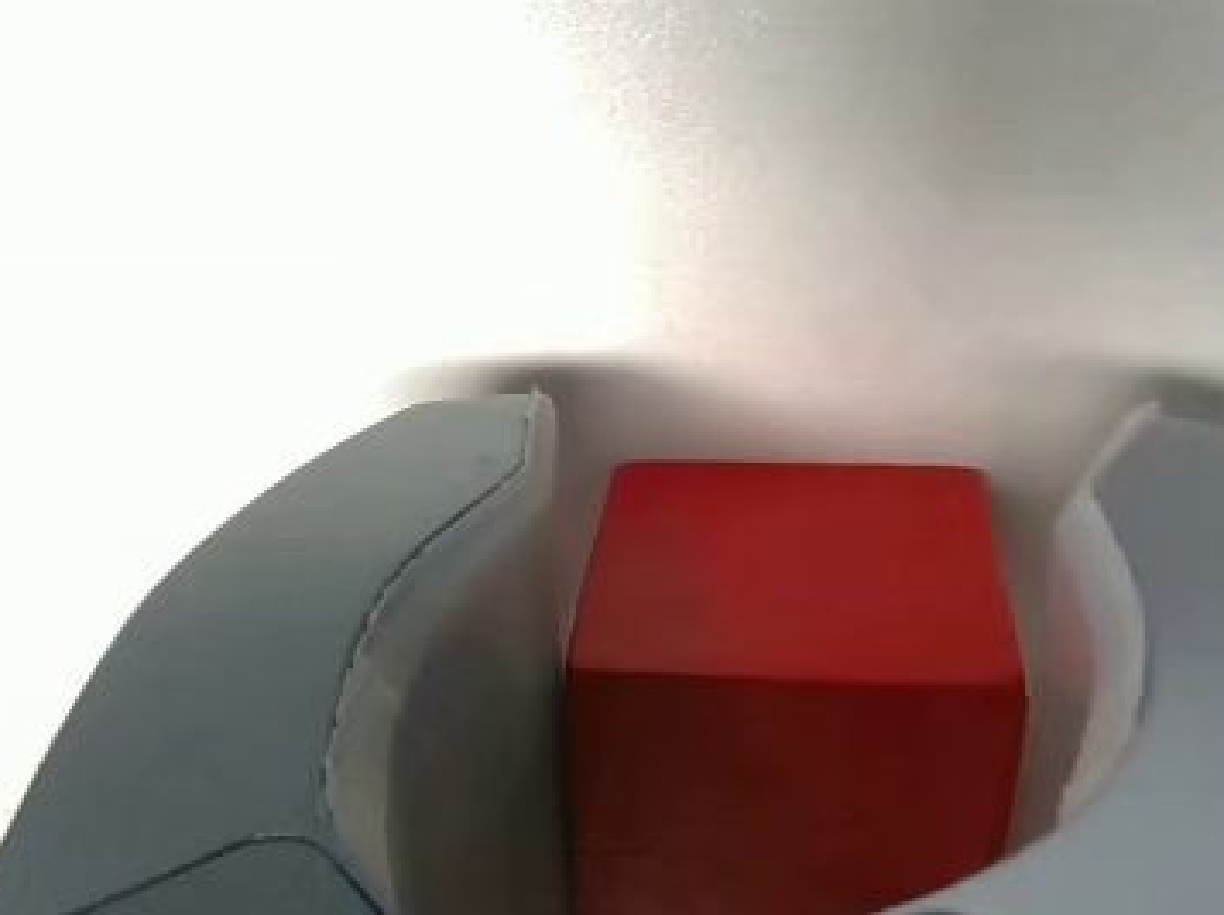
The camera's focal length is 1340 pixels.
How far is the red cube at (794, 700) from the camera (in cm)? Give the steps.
Physical span ~ 3.9 cm
Edge pixels: (567, 700), (1023, 700)
Apparent span = 1023 - 567 = 456 px
Distance from the camera = focal length * physical span / apparent span = 1340 * 3.9 / 456 = 11.5 cm
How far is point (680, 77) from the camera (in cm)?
12.9
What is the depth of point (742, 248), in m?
0.137
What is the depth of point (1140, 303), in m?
0.133
